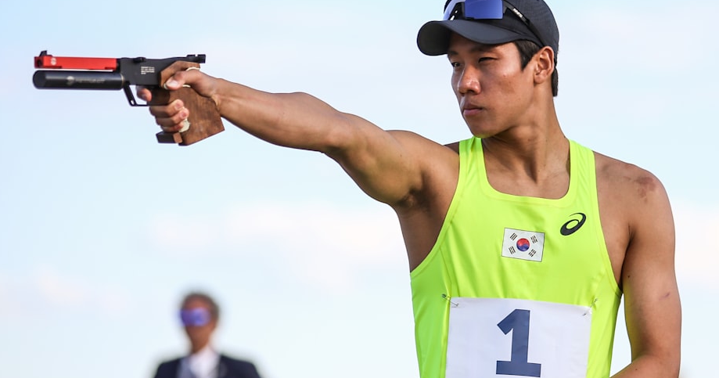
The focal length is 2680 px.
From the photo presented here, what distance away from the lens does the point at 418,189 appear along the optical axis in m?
10.0

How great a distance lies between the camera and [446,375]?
32.6ft

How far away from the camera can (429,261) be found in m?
10.1

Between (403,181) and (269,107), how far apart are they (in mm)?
1215

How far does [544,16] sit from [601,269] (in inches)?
47.8

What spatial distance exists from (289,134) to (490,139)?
205 centimetres

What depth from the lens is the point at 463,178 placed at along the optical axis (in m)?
10.3

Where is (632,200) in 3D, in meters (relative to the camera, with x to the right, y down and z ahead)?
(1.07, 0.05, 10.50)

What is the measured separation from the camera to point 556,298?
10.0 m

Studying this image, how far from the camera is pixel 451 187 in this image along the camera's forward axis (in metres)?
10.2

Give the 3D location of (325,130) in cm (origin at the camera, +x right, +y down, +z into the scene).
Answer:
(-12, -20, 902)

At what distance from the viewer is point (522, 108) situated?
10450 mm

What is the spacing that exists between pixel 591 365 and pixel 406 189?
0.99 metres

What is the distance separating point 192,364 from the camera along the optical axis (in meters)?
18.4

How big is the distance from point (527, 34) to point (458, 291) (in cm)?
118

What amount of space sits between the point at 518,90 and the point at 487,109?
8.5 inches

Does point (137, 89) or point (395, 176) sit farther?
point (395, 176)

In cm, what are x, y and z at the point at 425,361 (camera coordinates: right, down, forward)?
(25, 66, 1028)

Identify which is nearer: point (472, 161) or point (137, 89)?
point (137, 89)

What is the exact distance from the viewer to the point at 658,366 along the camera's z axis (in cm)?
1012

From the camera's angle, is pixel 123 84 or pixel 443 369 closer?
pixel 123 84
